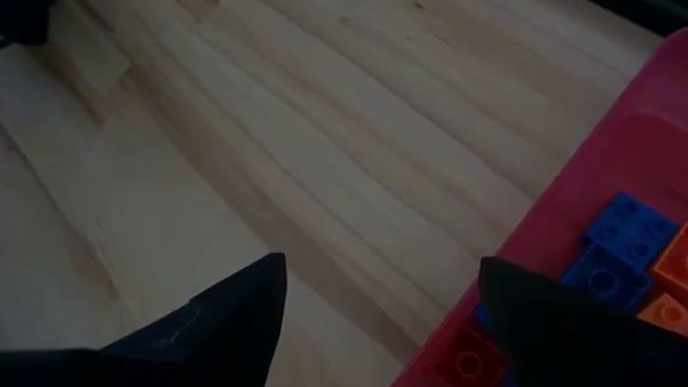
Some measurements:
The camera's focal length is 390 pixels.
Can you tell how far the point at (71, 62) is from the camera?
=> 15.5 inches
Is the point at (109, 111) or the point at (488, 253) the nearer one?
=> the point at (488, 253)
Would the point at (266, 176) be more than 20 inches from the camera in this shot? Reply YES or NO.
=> NO
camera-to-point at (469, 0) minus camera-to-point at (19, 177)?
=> -3.2 inches
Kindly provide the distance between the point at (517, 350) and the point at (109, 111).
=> 15.3 inches
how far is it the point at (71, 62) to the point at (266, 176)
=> 10.2 inches
